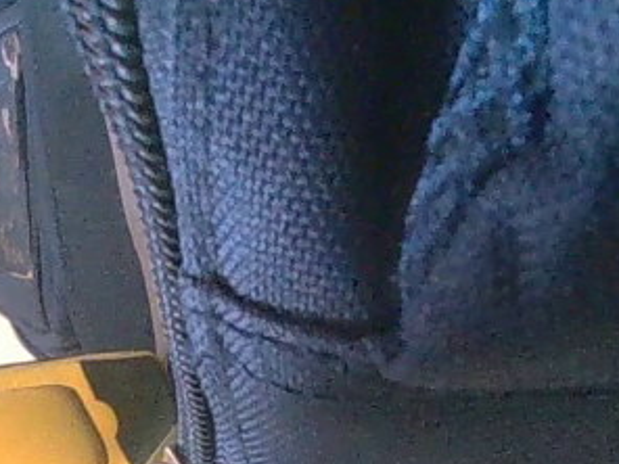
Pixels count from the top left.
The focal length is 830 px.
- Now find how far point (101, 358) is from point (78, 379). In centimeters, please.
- approximately 0.6 cm
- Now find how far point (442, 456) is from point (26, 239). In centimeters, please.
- approximately 27.3 cm
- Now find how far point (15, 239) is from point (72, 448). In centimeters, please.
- approximately 24.1 cm
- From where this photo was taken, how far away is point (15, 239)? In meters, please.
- approximately 0.343 m
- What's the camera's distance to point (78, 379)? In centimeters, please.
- approximately 15.9 cm
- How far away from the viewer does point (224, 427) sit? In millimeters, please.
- approximately 90 mm
